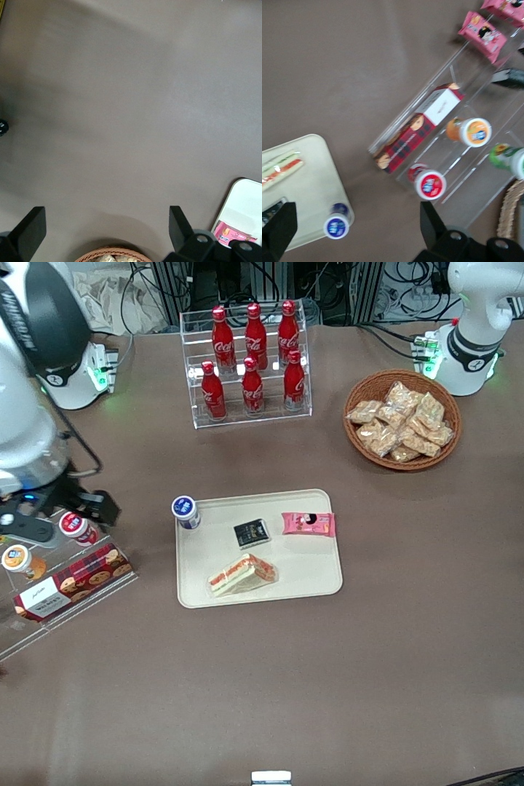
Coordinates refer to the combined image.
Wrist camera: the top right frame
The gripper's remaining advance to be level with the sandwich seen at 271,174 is 31.2 cm.
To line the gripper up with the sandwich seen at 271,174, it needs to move 22.6 cm left.
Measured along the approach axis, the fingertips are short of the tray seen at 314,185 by 37.7 cm.
